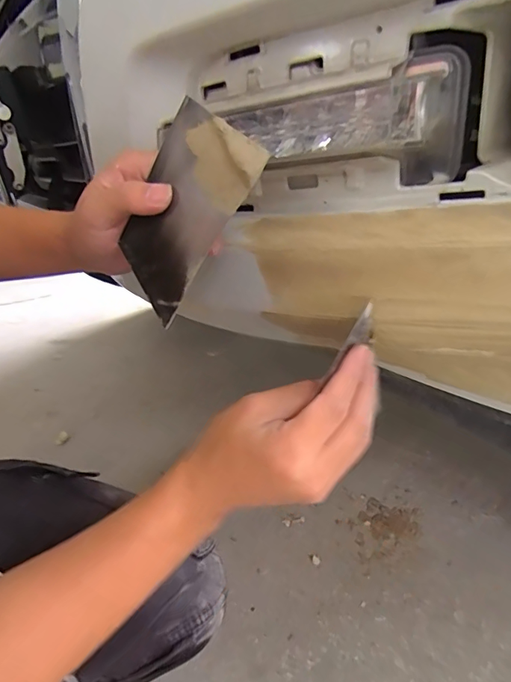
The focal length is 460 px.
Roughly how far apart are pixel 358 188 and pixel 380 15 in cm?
9.4

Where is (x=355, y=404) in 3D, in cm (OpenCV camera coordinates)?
(6.2, 4.0, 28.6)

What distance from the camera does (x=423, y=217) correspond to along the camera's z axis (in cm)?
27.2

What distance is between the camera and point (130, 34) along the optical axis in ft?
1.21

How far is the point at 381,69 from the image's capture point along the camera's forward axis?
0.26 meters

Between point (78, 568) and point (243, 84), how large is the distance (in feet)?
1.10

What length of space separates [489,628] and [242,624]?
12.95 inches

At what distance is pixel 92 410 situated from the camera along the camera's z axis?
3.875 feet

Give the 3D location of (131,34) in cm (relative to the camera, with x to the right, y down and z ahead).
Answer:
(-10.0, -24.7, 36.9)

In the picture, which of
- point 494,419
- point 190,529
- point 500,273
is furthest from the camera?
point 494,419

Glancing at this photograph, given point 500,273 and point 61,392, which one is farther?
point 61,392

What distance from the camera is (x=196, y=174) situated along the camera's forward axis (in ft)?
0.93

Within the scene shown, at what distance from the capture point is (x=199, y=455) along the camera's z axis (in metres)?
0.30

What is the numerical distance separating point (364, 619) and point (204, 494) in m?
0.48

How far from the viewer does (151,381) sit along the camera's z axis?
1275 millimetres

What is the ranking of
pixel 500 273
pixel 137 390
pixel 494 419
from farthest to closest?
1. pixel 137 390
2. pixel 494 419
3. pixel 500 273

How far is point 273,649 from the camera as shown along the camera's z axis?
607 millimetres

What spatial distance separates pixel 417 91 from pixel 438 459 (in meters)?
0.81

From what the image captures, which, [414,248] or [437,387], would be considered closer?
[414,248]

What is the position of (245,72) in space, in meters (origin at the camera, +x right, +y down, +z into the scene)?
(-0.007, -0.181, 0.310)

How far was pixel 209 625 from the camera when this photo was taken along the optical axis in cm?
41.1

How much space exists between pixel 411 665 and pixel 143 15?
0.75 m
